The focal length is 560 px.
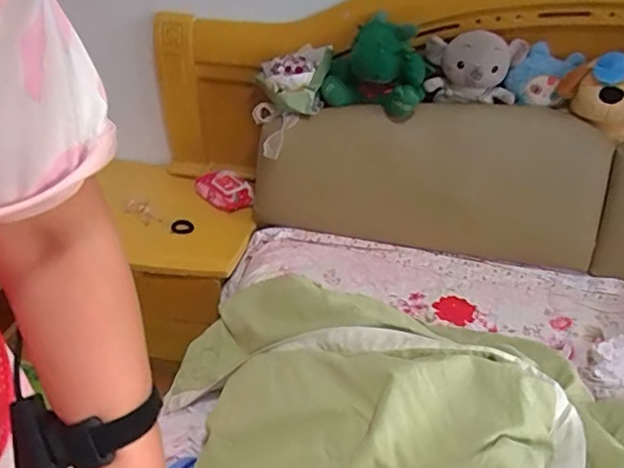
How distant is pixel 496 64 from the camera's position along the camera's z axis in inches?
44.49

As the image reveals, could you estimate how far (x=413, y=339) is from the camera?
77.3 cm

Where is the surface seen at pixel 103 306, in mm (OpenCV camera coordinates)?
(-141, 49, 381)

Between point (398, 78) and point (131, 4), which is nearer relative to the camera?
point (398, 78)

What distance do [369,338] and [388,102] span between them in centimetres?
58.9

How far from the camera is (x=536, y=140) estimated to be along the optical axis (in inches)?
50.81

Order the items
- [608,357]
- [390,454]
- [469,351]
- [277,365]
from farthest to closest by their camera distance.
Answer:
[608,357], [277,365], [469,351], [390,454]

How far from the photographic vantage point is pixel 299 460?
666 mm

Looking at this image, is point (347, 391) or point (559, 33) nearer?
point (347, 391)

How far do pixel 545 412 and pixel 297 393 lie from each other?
30.8 cm

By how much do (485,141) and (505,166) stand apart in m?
0.088

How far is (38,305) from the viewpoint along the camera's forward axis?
0.370m

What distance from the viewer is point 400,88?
1158 mm

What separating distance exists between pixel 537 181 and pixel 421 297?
0.464m

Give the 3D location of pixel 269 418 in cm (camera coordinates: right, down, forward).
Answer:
(-5.6, 24.2, 73.5)

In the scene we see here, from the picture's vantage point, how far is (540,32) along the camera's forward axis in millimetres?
1213

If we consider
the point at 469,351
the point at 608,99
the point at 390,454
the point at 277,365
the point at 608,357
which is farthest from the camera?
the point at 608,99

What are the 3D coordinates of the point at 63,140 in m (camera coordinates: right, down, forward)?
(-0.146, -0.055, 0.331)

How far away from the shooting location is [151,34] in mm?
1402

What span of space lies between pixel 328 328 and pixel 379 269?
1.488 feet

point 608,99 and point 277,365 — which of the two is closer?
point 277,365

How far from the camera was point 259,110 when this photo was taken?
1297mm

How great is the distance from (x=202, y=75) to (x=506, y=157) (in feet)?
2.580
